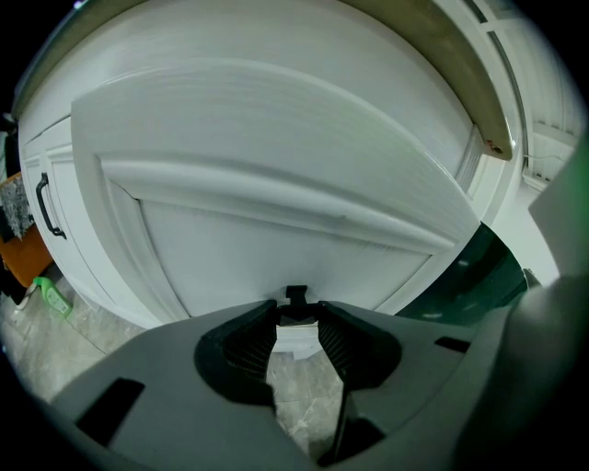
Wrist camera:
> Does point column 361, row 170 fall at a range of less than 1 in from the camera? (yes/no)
No.
